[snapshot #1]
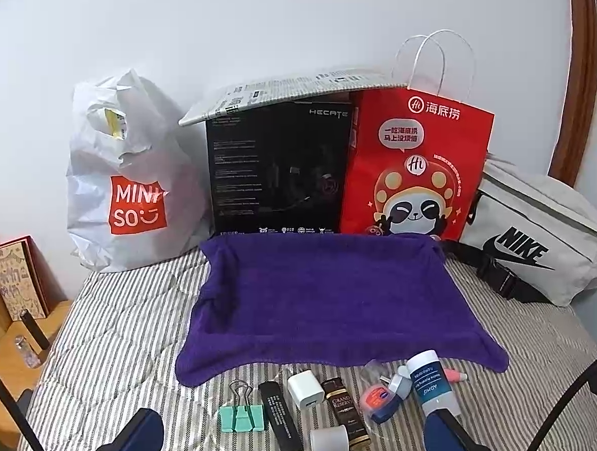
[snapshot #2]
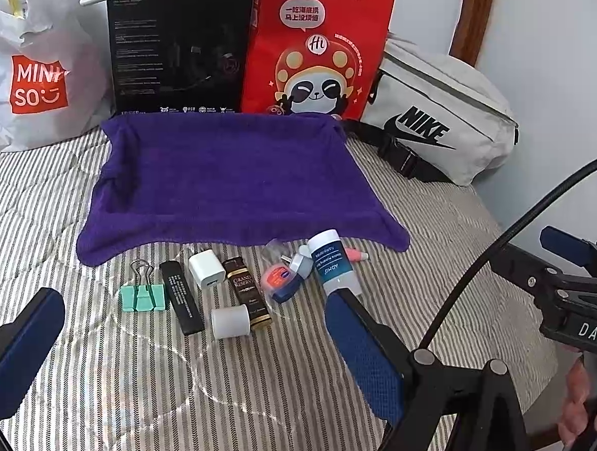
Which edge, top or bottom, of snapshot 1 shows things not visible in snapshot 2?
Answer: top
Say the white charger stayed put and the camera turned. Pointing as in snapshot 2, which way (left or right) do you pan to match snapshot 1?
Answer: left
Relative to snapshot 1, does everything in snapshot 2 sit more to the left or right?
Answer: left
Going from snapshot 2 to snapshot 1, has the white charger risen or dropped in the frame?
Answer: dropped
